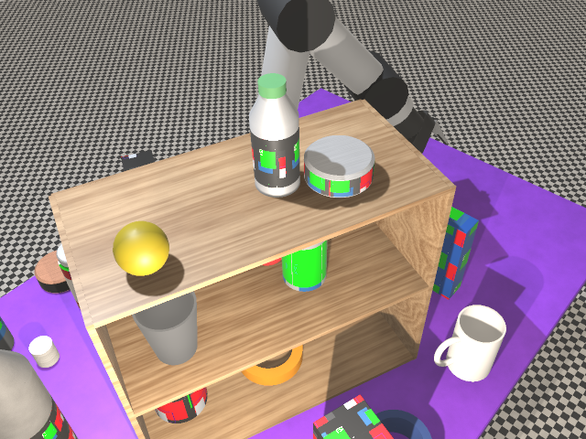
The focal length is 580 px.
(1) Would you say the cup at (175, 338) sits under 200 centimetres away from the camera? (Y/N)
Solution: Y.
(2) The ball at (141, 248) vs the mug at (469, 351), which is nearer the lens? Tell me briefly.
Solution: Going with the ball.
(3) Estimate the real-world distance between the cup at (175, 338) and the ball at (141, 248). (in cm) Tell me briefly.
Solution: About 16.8 centimetres, straight-line.
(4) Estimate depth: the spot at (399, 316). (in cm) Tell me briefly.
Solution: About 96.2 centimetres from the camera.
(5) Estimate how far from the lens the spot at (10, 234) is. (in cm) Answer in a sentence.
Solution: It's about 235.8 centimetres away.
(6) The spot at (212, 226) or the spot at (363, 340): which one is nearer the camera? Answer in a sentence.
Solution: The closer one is the spot at (212, 226).
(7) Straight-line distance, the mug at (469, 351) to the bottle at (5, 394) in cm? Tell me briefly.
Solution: Approximately 63.7 centimetres.
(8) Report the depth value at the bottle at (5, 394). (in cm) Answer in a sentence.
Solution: The camera is 67.3 centimetres from the bottle at (5, 394).
